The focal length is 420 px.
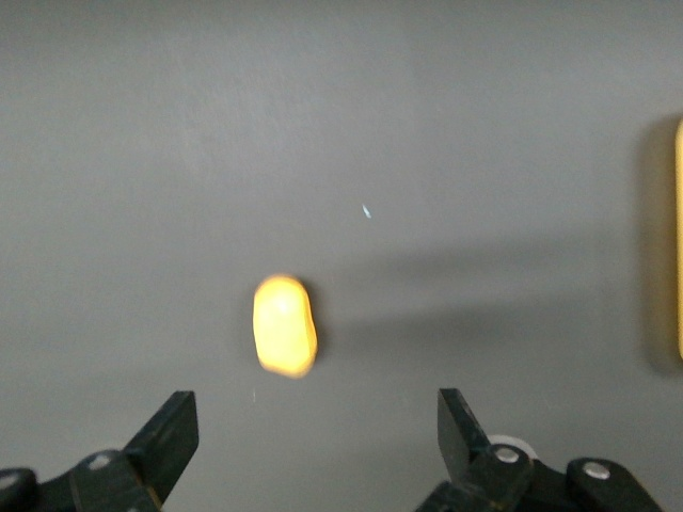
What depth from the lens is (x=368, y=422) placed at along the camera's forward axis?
17.24 inches

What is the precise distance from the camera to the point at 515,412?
0.43 m

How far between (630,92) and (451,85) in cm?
16.3

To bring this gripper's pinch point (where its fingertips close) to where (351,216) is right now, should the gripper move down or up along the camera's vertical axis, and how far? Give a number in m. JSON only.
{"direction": "up", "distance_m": 0.105}

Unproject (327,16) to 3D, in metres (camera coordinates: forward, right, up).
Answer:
(0.367, -0.016, 0.219)

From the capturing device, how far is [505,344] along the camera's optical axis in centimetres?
41.9

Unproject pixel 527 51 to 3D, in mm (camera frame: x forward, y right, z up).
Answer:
(370, 165, 188)

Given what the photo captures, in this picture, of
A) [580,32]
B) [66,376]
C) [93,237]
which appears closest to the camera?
[580,32]

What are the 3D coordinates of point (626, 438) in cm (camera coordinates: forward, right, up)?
(43.6, 30.0, -19.0)

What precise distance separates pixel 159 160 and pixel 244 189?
8.5 centimetres

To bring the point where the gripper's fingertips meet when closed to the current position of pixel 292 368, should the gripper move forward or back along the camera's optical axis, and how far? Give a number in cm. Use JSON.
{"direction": "forward", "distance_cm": 21.9}

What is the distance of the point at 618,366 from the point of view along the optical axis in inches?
16.61

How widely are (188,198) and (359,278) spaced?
18.3 cm

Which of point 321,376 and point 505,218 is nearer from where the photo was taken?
point 505,218

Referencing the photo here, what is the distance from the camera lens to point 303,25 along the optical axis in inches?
14.52

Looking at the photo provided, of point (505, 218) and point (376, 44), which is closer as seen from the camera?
point (376, 44)

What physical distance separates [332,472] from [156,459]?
1.230 ft

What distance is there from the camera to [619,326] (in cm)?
41.4

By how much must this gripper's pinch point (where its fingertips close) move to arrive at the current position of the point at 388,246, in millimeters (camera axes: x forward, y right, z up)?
(239, 53, 76)

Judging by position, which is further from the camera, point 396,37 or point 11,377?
point 11,377

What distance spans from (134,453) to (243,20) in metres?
0.37

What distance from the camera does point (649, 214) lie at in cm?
39.4

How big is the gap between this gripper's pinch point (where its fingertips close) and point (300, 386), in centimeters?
27.9

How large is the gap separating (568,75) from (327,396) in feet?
1.27

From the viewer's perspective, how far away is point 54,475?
0.46m

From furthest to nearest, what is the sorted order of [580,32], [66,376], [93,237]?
1. [66,376]
2. [93,237]
3. [580,32]

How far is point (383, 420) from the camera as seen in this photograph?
1.434 ft
